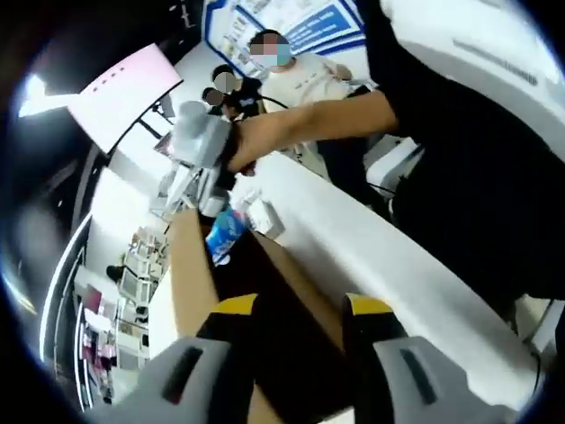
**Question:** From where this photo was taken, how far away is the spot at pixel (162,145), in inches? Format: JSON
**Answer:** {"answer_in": 28.4}

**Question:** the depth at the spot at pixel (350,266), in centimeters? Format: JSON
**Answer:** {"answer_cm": 25.5}

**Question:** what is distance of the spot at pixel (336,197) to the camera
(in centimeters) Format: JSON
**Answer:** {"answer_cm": 34.1}

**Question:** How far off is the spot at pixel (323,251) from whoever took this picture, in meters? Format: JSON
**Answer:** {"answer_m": 0.300}

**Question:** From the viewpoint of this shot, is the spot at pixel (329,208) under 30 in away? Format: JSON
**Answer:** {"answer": true}

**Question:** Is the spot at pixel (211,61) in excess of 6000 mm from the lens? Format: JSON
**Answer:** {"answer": false}

